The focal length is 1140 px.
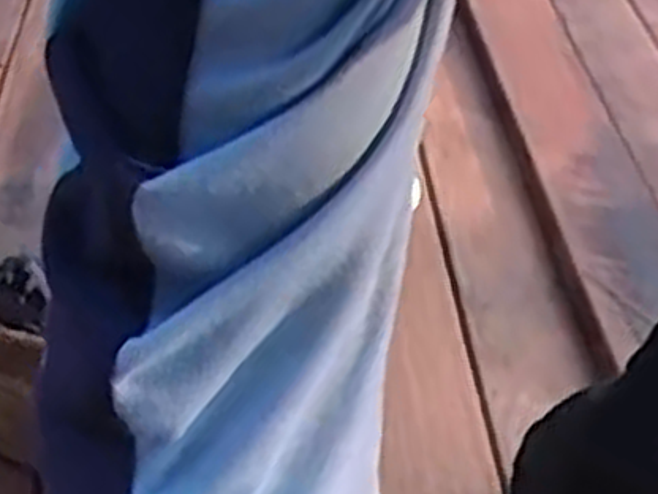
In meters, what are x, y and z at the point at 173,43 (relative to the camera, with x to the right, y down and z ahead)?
(-0.030, -0.039, 0.217)

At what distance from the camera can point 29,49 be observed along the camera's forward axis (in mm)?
1030

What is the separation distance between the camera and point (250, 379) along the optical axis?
0.235m

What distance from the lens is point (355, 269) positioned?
0.233 meters

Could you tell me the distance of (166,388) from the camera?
22.9 centimetres

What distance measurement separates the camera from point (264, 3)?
0.208 m

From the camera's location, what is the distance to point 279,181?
220mm

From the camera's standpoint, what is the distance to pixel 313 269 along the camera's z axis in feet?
0.751

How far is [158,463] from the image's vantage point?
237 mm

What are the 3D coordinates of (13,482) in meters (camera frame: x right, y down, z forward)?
(-0.180, 0.135, 0.634)

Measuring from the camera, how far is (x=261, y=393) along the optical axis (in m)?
0.235
